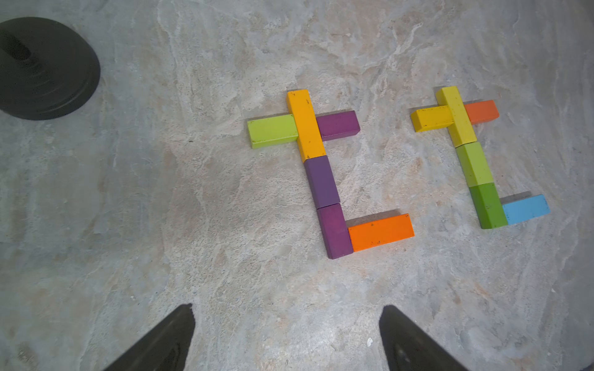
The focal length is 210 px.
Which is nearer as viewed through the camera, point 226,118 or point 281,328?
point 281,328

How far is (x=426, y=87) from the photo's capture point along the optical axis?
0.330 m

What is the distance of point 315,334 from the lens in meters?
0.234

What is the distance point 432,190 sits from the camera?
0.974ft

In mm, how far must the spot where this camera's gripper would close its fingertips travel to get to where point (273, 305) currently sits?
152

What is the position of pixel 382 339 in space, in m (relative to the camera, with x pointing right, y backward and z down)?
(0.042, -0.092, 0.060)

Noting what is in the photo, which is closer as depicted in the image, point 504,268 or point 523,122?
point 504,268

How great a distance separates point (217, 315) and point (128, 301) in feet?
0.290

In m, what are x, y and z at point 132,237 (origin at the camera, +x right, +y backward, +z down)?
(-0.165, -0.220, 0.042)

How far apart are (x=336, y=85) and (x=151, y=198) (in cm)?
27.7

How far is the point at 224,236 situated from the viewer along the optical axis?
0.236 meters

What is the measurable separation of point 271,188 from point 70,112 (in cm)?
23.6

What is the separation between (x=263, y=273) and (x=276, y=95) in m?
0.214

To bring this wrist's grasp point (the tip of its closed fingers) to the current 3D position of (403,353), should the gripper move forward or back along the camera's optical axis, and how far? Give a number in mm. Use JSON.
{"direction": "back", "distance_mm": 20}

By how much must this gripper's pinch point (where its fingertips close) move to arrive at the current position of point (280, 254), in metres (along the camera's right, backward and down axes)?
(-0.010, -0.148, 0.015)

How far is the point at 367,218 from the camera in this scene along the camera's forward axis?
0.888ft

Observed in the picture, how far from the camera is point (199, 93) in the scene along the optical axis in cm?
26.3

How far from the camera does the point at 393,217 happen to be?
0.263 m

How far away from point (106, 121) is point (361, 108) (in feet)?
1.059

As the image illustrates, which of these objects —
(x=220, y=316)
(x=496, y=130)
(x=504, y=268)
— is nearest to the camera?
(x=220, y=316)

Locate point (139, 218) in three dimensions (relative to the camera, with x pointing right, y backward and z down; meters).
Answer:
(-0.161, -0.225, 0.023)

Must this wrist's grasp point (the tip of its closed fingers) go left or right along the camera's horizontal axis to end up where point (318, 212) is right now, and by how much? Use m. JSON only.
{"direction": "right", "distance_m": 0.036}

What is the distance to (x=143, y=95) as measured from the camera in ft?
0.823

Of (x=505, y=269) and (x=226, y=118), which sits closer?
(x=226, y=118)

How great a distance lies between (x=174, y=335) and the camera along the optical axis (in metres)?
0.077

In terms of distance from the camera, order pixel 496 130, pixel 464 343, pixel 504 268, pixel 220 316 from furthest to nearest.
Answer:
pixel 496 130 → pixel 504 268 → pixel 464 343 → pixel 220 316

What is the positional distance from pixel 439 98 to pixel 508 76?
6.63 inches
